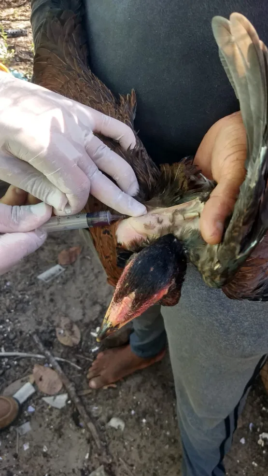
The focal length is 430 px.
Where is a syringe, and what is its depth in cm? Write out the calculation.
Position in the image: (80, 221)
Edges: (41, 227), (127, 216)
Apparent size = √((127 - 41)² + (227 - 216)²) = 87 px
Actual size ≈ 7.5 cm
Depth = focal length × actual size / apparent size = 430 × 7.5 / 87 = 37.1 cm
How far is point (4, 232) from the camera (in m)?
0.371
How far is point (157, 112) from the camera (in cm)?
37.0
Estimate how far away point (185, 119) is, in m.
0.354
